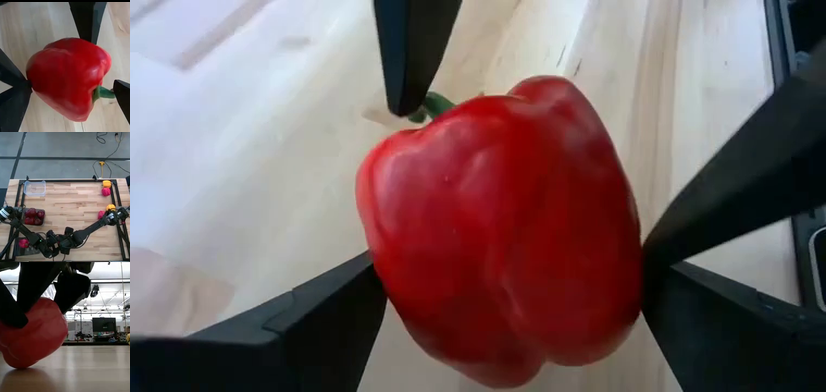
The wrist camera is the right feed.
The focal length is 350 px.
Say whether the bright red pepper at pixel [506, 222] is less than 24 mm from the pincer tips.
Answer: nope
